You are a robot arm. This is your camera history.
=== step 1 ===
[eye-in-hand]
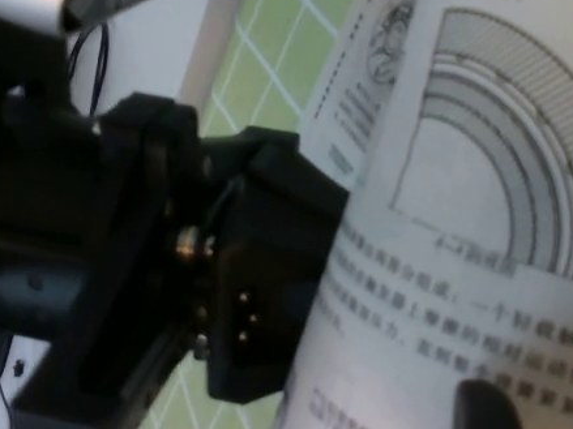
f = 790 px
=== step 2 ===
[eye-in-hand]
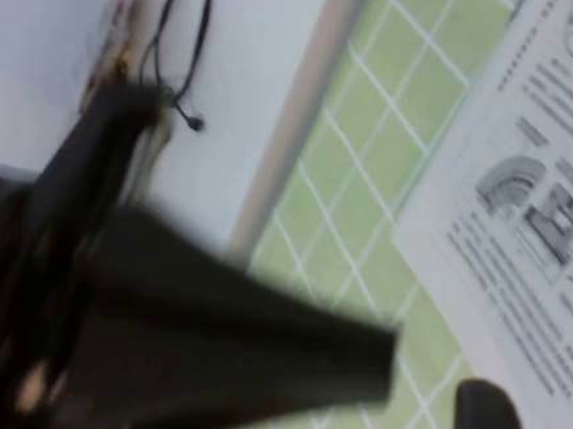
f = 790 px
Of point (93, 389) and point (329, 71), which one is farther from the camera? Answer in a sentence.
Of point (329, 71) and point (93, 389), the more distant from the viewpoint is point (329, 71).

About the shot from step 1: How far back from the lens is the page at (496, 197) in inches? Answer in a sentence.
The page at (496, 197) has a depth from the camera of 4.6 inches.

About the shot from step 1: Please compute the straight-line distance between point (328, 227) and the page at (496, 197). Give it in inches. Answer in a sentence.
A straight line from point (328, 227) to the page at (496, 197) would be 3.1 inches long.

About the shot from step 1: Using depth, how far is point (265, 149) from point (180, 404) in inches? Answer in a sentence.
Measured in 3D, the distance from point (265, 149) to point (180, 404) is 10.0 inches.

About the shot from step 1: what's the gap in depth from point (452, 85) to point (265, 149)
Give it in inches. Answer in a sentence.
The depth of point (265, 149) exceeds that of point (452, 85) by 3.9 inches.

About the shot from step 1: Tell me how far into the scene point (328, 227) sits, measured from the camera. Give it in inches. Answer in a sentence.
Along the camera's viewing axis, point (328, 227) is 7.6 inches out.

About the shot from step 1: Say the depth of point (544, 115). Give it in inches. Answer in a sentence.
Point (544, 115) appears at a camera distance of 4.4 inches.

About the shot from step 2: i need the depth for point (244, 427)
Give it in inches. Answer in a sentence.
Point (244, 427) is at a depth of 7.6 inches.

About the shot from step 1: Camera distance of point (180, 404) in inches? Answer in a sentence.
From where the picture was taken, point (180, 404) is about 17.2 inches away.

